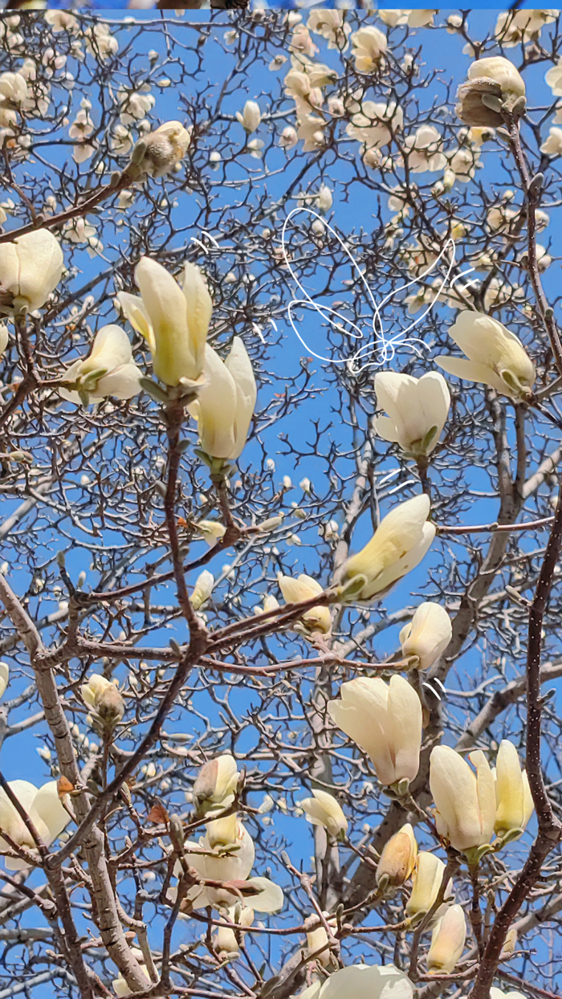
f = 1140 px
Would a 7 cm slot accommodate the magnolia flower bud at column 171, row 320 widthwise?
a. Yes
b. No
a. Yes
